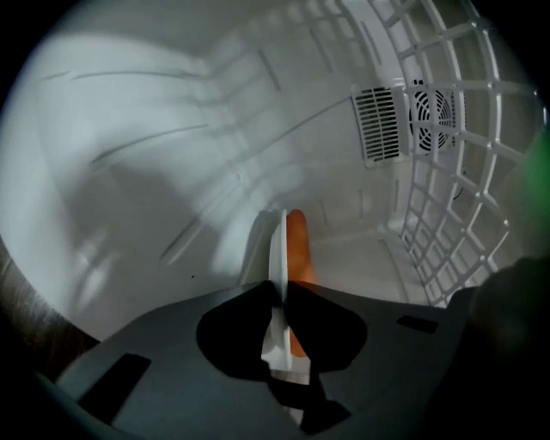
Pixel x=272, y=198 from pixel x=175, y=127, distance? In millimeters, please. 137 mm
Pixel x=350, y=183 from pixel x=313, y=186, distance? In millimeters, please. 50 mm
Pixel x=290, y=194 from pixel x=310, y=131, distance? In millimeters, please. 84 mm
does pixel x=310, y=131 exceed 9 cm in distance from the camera yes
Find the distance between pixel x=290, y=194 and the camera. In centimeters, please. 17.7 cm
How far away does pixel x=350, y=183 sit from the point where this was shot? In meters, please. 0.154 m
